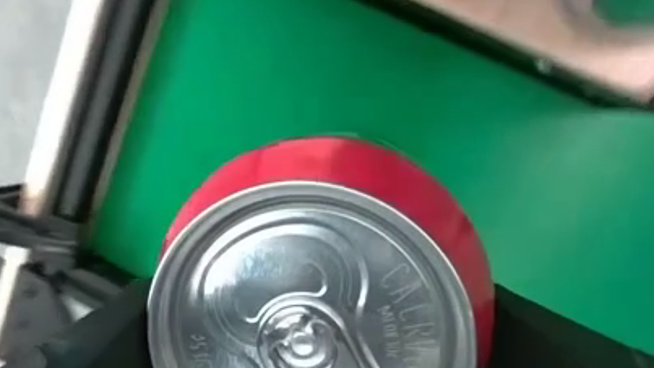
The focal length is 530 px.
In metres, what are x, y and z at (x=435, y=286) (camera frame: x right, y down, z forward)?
(0.017, 0.016, 0.084)

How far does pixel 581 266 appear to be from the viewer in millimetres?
226

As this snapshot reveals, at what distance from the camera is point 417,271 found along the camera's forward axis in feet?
0.275

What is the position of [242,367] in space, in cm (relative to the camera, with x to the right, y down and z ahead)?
(-1.5, 3.2, 8.8)

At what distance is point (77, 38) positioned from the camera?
0.241m

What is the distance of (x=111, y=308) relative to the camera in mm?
85

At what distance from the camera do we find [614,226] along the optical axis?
0.729 feet

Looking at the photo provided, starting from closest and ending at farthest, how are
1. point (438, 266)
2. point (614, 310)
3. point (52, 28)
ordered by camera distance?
1. point (438, 266)
2. point (614, 310)
3. point (52, 28)

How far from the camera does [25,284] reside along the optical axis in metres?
0.252

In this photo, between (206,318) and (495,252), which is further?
(495,252)

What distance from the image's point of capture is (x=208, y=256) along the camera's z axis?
86mm

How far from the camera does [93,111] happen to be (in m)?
0.241

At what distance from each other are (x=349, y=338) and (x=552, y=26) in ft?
0.476

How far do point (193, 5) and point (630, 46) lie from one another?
173mm

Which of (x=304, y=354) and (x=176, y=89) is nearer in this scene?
(x=304, y=354)

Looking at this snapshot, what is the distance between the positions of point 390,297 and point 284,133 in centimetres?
16.2

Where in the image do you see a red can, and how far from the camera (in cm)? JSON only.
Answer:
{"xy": [314, 339], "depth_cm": 8.6}

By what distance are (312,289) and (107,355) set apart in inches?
1.30
